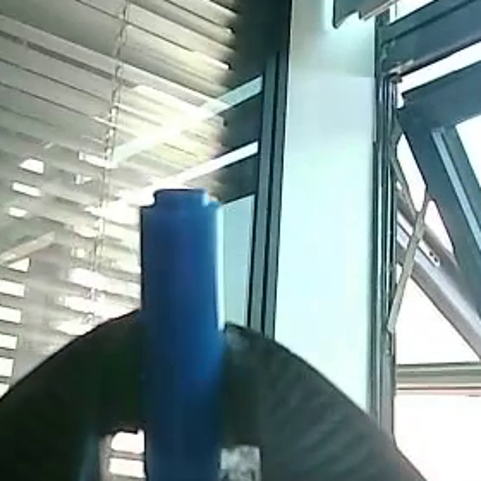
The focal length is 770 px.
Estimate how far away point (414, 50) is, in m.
0.994
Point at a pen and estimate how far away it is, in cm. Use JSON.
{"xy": [181, 327], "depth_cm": 11.9}
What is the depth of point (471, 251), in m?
0.965
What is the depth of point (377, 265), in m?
0.891
